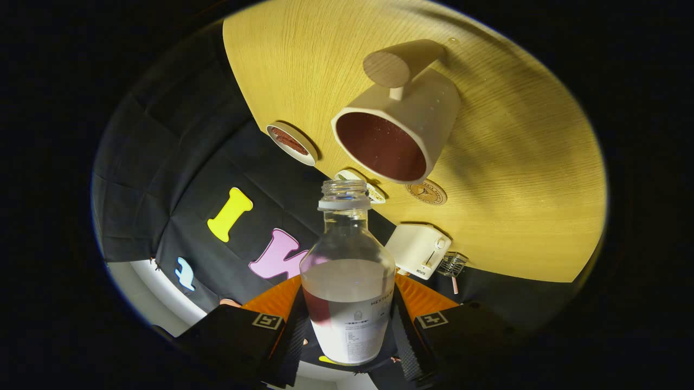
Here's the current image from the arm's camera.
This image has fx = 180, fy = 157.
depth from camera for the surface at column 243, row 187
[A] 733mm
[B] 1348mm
A
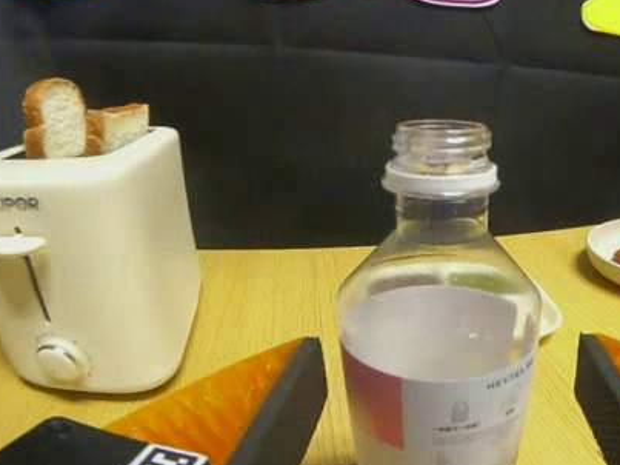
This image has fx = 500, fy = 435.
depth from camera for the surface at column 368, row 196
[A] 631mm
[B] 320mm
A
